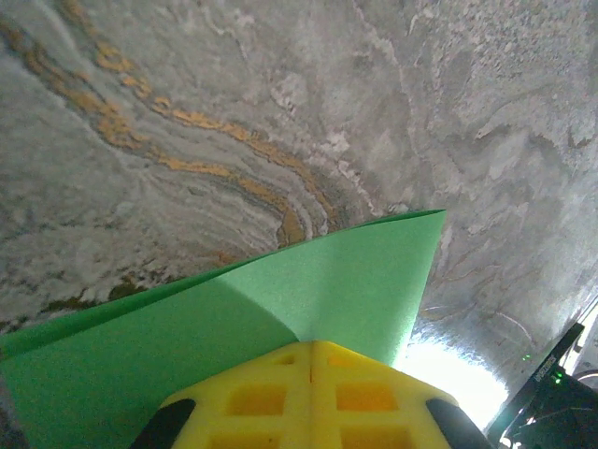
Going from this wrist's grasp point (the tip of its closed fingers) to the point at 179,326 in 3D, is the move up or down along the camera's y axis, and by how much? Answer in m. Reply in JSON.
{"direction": "up", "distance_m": 0.017}

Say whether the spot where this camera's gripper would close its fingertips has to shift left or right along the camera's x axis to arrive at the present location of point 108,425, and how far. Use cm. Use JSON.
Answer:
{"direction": "left", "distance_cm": 3.5}

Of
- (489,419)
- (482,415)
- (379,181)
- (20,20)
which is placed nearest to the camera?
(20,20)

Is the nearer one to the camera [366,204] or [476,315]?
[366,204]

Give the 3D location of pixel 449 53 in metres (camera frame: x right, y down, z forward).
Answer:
(0.034, -0.039, 0.083)

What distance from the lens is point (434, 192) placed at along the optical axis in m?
0.103

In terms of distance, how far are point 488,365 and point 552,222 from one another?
9.8 centimetres

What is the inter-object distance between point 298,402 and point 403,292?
0.058 meters

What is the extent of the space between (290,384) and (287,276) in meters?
0.021

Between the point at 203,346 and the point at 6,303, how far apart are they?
0.032m

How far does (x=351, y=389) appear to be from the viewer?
71mm

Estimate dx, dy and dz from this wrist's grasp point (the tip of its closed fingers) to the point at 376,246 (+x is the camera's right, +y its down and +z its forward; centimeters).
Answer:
(1.7, -3.0, 0.1)

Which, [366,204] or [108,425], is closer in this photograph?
[108,425]

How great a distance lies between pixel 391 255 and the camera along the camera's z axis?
10.0 cm

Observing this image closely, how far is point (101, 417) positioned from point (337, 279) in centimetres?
5.4

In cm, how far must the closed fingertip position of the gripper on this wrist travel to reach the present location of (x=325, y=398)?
3.0

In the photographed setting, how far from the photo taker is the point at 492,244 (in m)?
0.149

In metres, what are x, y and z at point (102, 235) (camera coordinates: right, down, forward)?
(-0.028, 0.001, 0.050)

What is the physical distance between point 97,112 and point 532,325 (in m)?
0.309

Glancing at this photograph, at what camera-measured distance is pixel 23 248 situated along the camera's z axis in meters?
0.045

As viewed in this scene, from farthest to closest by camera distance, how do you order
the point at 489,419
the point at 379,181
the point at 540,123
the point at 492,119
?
the point at 489,419 → the point at 540,123 → the point at 492,119 → the point at 379,181

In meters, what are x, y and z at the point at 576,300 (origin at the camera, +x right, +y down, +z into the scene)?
(0.277, 0.077, 0.367)

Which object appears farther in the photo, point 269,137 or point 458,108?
point 458,108

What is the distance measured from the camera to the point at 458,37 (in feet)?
0.273

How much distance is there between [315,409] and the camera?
61mm

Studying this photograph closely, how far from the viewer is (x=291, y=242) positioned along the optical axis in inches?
2.94

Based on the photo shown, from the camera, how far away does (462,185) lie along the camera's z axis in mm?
113
